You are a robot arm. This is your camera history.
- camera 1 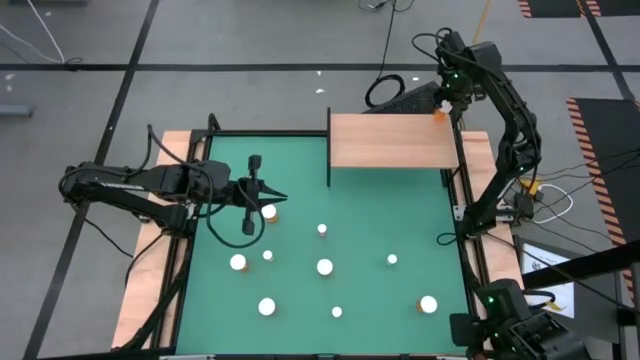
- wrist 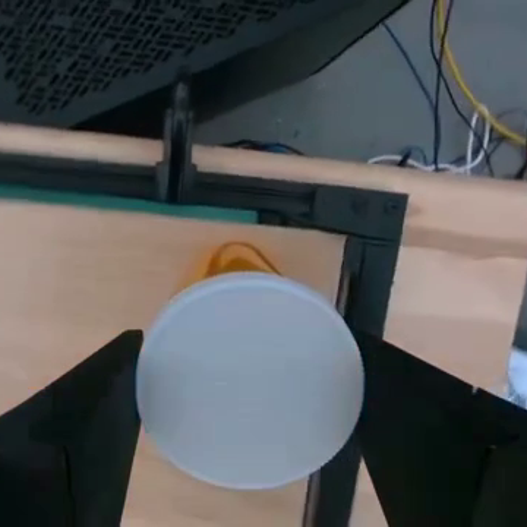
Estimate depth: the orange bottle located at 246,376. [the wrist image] 4 inches
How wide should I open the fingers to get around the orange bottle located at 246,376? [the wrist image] 2 inches
